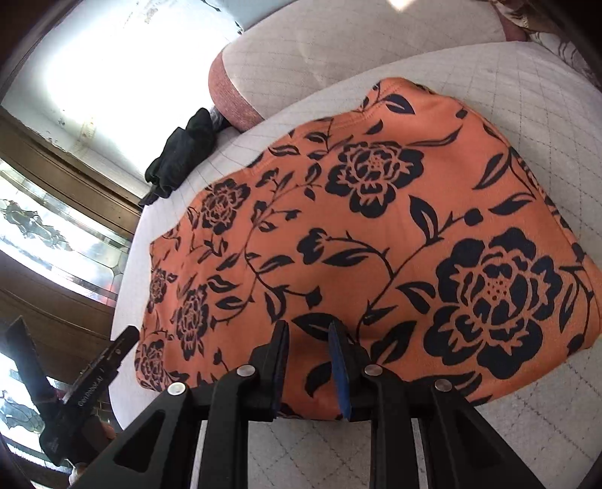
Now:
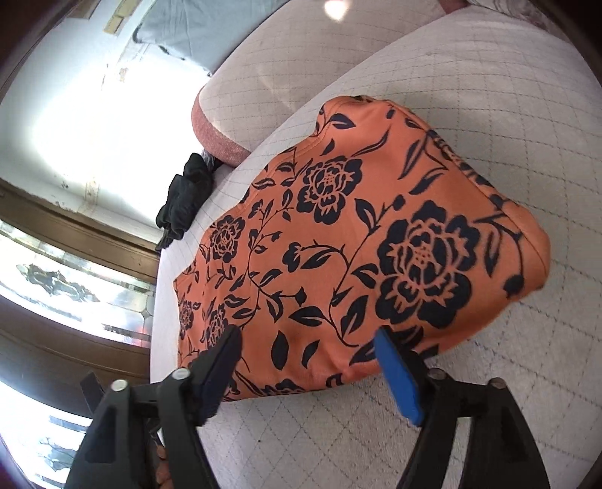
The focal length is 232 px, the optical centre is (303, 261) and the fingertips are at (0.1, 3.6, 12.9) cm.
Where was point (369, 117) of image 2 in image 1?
[433, 109]
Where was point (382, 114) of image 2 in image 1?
[450, 111]
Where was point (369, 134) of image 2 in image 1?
[432, 128]
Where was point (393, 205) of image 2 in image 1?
[464, 218]
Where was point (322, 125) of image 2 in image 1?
[372, 101]
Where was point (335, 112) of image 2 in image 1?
[392, 91]
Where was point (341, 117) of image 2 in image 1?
[399, 99]
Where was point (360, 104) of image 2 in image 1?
[422, 92]
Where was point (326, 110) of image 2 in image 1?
[382, 87]
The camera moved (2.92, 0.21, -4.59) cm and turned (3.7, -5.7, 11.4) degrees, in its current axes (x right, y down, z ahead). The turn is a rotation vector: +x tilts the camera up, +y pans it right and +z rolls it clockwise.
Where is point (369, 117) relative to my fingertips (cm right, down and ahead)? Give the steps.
Same point in image 1: (433, 109)
Lens distortion: too large to triangulate
Depth by eye: about 16.7 cm
Right of the camera: about 5.7 cm
Down from the camera: about -12.5 cm
Offset = (right, down, depth) - fingertips = (5.7, -12.5, 16.7) - (0.1, 3.6, 12.9) = (5.6, -16.1, 3.8) cm
Is that point where the fingertips would close? no
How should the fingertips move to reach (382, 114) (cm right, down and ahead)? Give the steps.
Same point in image 1: (450, 111)
Lens distortion: too large to triangulate
Depth by eye: about 15.7 cm
Right of the camera: about 6.6 cm
Down from the camera: about -12.3 cm
Offset = (right, down, depth) - fingertips = (6.6, -12.3, 15.7) - (0.1, 3.6, 12.9) = (6.5, -15.9, 2.8) cm
Is that point where the fingertips would close? no
